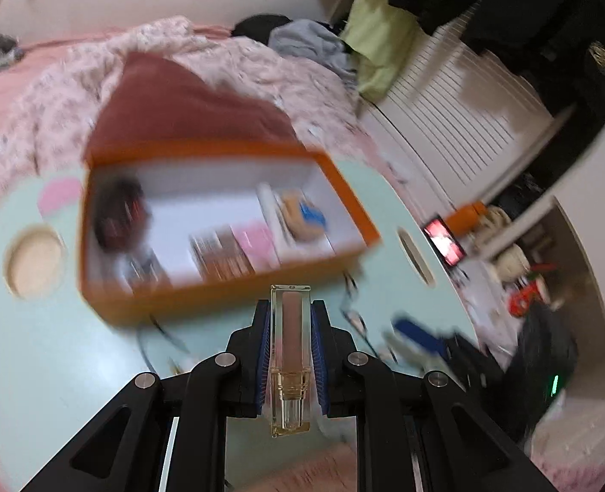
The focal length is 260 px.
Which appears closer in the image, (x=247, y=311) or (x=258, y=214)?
(x=247, y=311)

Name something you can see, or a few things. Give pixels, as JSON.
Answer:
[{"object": "clear slim bottle", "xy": [290, 341]}]

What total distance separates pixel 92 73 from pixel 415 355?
86.4 centimetres

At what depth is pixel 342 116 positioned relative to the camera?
0.850 m

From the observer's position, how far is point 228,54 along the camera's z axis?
2.239 ft

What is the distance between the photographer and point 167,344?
17.3 centimetres

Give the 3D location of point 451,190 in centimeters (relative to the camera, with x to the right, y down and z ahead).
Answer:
(47.8, -17.6, 73.5)

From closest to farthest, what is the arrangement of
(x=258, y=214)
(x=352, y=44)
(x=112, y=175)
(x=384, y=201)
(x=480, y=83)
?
(x=112, y=175), (x=258, y=214), (x=384, y=201), (x=480, y=83), (x=352, y=44)

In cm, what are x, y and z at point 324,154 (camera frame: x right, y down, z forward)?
(2.5, -10.2, 28.1)

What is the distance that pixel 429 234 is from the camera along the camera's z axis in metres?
0.686

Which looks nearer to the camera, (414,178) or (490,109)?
(490,109)

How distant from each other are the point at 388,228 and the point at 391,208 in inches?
2.00

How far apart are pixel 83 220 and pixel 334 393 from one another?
17.9 centimetres

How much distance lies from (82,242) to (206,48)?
0.858 metres

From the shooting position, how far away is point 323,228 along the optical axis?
0.262m

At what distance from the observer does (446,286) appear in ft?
1.157

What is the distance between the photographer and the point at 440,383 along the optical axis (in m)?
0.065

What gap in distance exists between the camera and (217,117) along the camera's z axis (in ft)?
0.982
